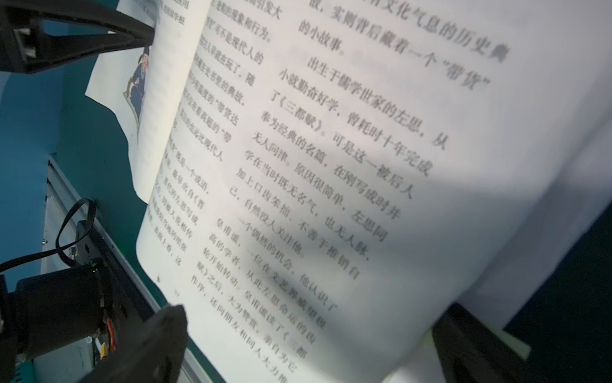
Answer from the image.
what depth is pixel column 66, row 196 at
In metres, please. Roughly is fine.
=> Its depth is about 0.40m.
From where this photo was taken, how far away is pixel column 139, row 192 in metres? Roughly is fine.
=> Approximately 0.23m.
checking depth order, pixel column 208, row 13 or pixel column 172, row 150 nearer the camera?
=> Going with pixel column 208, row 13.
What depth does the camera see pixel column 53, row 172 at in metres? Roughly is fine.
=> Maybe 0.44m.
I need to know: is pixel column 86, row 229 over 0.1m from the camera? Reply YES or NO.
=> YES.
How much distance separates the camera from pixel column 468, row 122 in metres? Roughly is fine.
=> Estimated at 0.08m.
